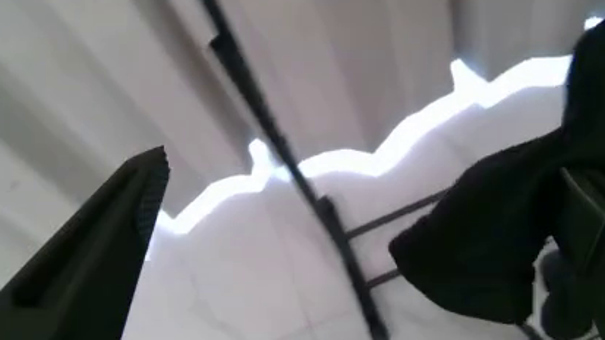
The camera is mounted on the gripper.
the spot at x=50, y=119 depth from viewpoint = 102.0 cm
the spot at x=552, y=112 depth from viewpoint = 121.2 cm
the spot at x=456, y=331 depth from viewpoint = 99.8 cm
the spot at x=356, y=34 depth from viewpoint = 105.9 cm
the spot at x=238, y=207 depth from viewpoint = 128.0 cm
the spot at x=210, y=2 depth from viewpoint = 53.6 cm
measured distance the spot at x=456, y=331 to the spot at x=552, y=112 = 62.5 cm
